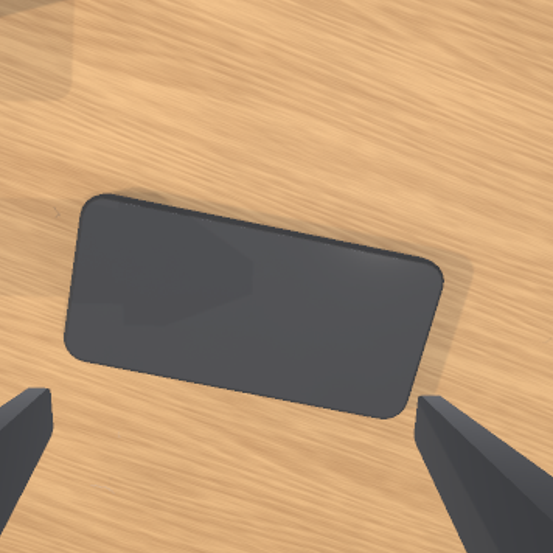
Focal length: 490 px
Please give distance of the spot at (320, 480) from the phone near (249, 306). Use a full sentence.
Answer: The spot at (320, 480) and the phone near (249, 306) are 9.8 cm apart.
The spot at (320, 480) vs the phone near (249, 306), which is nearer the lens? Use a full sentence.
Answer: Of the spot at (320, 480) and the phone near (249, 306), nearest the camera position is the phone near (249, 306).
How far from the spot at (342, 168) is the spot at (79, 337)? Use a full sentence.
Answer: The actual distance between the spot at (79, 337) and the spot at (342, 168) is close to 13.5 cm.
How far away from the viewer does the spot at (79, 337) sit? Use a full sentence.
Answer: Measured from the camera, the spot at (79, 337) is 21.0 cm away.
